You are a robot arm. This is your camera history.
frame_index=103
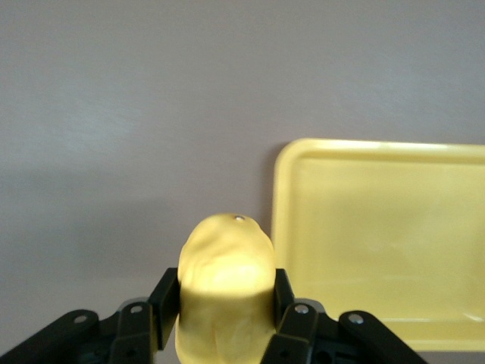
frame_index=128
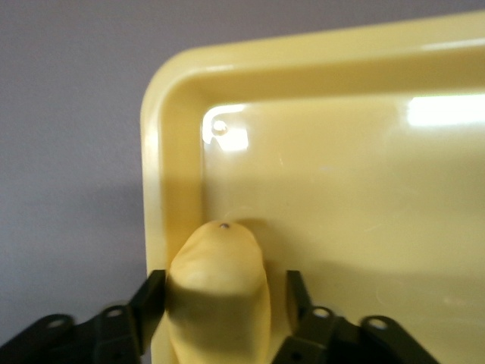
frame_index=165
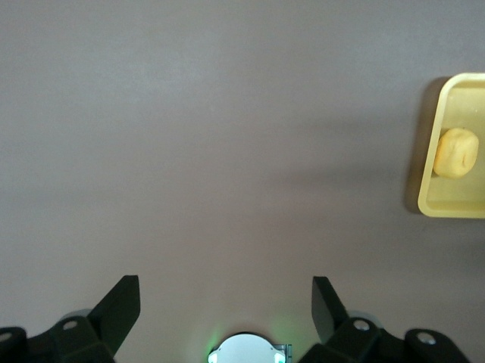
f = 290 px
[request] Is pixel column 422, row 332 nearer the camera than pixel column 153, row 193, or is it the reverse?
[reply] pixel column 422, row 332
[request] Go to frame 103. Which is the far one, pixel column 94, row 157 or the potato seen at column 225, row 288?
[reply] pixel column 94, row 157
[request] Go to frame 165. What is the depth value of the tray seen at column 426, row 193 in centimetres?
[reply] 55.8 cm
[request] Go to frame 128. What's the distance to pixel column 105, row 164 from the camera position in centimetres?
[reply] 22.4 cm
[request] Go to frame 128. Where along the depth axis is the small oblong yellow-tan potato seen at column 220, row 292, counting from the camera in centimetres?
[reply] 13.6 cm
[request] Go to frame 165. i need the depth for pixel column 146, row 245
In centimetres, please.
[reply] 64.6 cm
